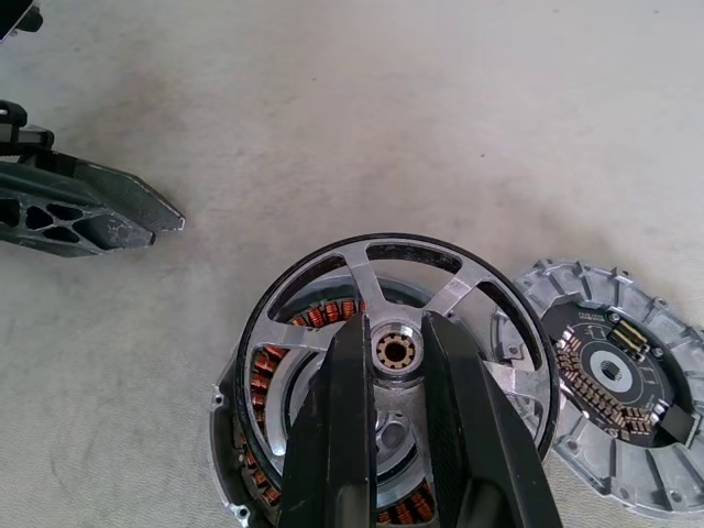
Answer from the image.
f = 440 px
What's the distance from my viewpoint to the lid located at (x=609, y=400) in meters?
0.152 meters, roughly.
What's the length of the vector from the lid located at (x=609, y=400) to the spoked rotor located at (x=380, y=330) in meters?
Approximately 0.108 meters.
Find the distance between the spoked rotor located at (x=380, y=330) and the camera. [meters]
About 0.096 meters from the camera.
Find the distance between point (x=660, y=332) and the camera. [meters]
It's roughly 0.169 meters from the lens.
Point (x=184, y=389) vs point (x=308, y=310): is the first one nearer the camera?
No.
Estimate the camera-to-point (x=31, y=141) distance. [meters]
Maybe 0.186 meters.
